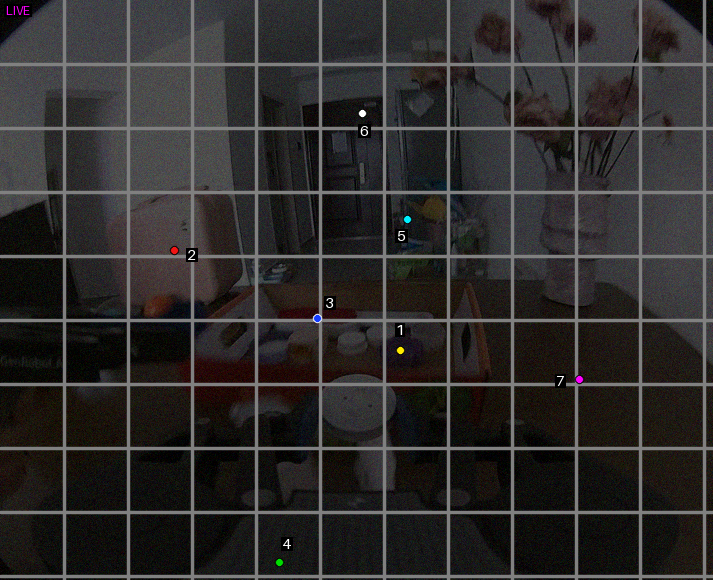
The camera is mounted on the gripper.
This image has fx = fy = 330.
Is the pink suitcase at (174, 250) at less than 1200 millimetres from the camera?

yep

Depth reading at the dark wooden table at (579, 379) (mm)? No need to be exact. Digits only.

332

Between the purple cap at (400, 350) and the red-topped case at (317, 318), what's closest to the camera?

purple cap

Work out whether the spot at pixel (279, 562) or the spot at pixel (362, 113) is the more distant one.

spot at pixel (362, 113)

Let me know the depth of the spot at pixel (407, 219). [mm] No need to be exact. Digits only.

3036

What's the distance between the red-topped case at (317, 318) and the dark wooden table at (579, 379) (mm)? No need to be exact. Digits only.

367

